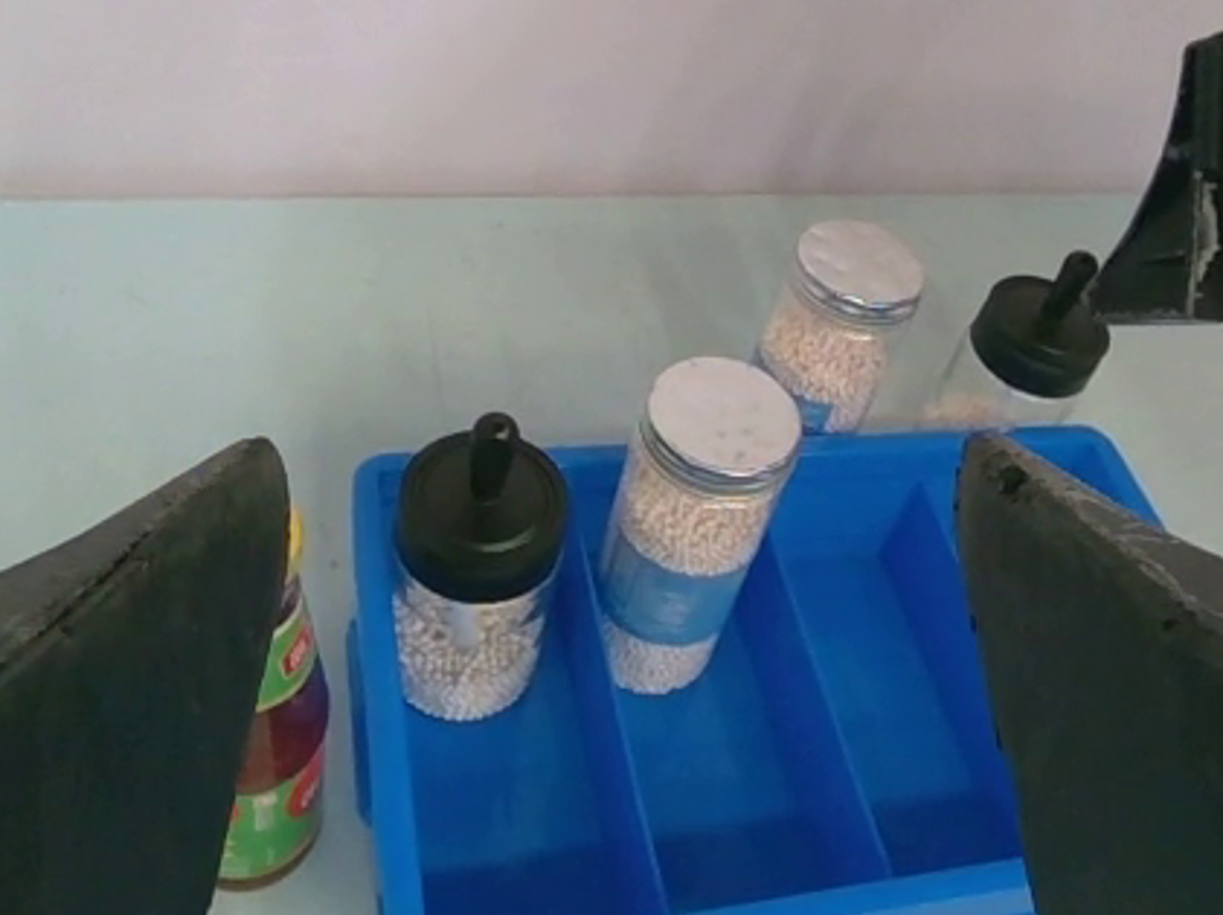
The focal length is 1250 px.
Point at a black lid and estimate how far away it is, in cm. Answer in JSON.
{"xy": [477, 492], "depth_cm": 44.2}
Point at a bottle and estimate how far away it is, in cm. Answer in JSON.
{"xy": [1032, 344], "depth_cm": 58.3}
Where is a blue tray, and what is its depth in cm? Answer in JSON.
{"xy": [742, 838], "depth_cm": 49.1}
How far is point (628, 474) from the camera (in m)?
0.464
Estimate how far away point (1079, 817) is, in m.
0.110
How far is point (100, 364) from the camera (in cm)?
60.0
